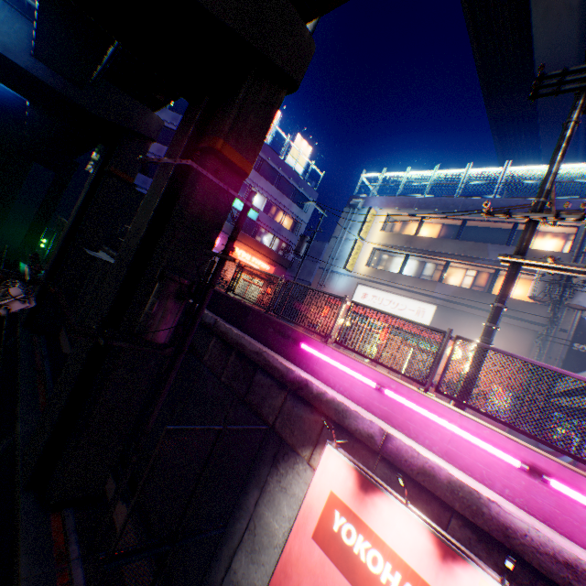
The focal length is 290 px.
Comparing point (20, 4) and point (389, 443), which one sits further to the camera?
point (20, 4)

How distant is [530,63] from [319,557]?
1308 inches

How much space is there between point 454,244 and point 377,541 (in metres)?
18.7

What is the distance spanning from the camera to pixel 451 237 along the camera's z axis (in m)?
20.2

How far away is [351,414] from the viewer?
5387mm

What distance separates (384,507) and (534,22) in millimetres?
28549

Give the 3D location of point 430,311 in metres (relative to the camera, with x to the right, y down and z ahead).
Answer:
(8.81, 1.20, 18.73)

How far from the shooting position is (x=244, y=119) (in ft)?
28.4

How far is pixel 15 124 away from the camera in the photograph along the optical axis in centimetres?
3675

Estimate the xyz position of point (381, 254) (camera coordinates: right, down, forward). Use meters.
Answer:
(7.06, -3.11, 23.42)

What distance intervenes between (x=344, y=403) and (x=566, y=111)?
103ft

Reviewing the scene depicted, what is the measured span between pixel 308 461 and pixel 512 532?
10.8 ft

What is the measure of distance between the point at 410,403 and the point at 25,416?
1347cm

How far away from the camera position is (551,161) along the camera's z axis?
5.97 metres

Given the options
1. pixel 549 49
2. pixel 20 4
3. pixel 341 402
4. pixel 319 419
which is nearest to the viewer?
pixel 341 402

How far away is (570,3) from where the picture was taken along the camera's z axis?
56.0ft

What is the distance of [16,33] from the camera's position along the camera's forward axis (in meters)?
13.9

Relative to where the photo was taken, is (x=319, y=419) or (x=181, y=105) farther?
(x=181, y=105)

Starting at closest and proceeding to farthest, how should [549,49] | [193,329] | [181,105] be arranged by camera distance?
[193,329], [549,49], [181,105]

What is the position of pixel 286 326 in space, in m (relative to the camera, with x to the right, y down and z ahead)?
(-0.18, 0.90, 7.87)

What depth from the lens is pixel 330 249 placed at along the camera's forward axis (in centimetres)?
2564

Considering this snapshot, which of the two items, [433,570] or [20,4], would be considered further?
[20,4]

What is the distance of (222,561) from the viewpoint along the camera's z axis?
6402mm
